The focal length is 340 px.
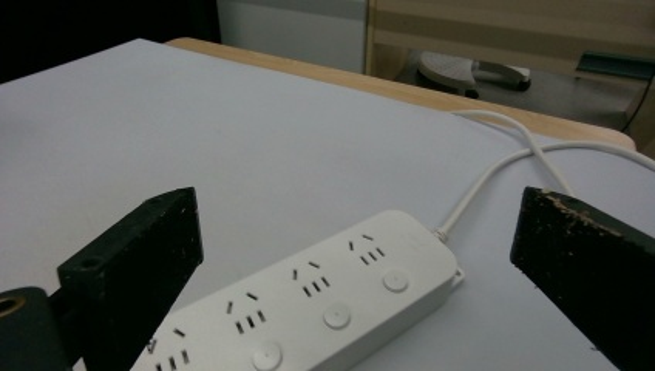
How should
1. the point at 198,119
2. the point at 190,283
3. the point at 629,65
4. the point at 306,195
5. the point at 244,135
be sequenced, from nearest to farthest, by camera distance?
the point at 190,283 < the point at 306,195 < the point at 244,135 < the point at 198,119 < the point at 629,65

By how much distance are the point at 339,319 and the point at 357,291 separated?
0.021 metres

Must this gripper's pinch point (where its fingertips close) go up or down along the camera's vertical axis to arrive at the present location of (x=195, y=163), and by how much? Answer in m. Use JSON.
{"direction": "up", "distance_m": 0.032}

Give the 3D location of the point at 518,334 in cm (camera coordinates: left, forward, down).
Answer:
(-11.7, 20.2, 9.0)

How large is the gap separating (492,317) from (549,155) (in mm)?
204

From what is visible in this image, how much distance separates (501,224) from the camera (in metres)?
0.268

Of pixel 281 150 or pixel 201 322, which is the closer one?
pixel 201 322

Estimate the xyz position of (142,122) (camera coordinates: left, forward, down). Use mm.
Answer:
(219, 398, -76)

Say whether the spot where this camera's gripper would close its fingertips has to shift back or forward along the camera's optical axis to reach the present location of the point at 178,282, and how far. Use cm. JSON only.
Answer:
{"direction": "back", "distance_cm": 2.9}

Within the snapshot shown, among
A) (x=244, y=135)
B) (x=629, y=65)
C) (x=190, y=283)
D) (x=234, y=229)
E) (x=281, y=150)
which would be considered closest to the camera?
(x=190, y=283)

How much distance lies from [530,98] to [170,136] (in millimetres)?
1681

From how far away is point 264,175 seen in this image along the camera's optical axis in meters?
0.319

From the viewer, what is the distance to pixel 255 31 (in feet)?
4.914

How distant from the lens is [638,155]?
321 millimetres

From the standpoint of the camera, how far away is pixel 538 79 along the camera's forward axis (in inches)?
67.32

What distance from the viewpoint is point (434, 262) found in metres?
0.206

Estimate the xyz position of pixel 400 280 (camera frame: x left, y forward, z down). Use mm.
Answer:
(-44, 196, 55)

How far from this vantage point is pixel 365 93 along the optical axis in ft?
1.459

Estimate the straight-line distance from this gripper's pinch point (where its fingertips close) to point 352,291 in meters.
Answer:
0.096

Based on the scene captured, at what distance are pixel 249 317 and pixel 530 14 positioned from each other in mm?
1254

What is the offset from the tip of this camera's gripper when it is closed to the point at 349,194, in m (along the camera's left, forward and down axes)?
(-0.012, 0.185, -0.002)

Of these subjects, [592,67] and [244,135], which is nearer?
[244,135]

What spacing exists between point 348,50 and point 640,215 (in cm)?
127.8

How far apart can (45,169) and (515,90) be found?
1.814 m

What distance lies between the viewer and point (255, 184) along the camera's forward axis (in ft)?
1.014

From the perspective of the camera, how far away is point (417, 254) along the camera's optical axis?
211 millimetres

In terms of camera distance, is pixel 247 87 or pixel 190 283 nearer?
pixel 190 283
